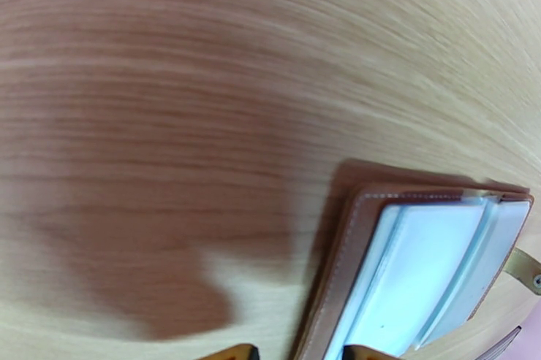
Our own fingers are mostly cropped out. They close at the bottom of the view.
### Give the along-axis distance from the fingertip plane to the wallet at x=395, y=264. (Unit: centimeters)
Close to 2.2 centimeters.

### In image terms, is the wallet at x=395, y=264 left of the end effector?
no

